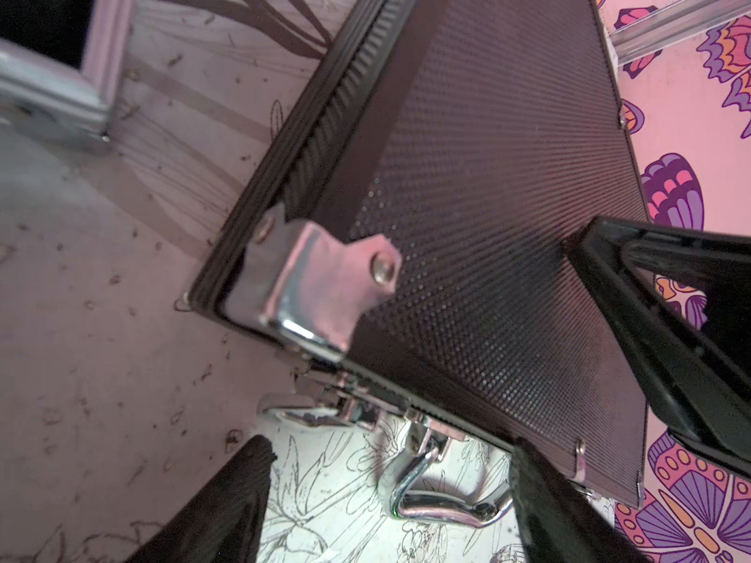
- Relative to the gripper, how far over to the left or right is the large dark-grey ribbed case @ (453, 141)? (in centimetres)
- right: 1.6 cm
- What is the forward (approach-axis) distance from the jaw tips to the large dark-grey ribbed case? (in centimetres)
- 2.3 cm
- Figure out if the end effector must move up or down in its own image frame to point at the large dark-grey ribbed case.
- up
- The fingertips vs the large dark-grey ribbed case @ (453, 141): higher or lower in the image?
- lower
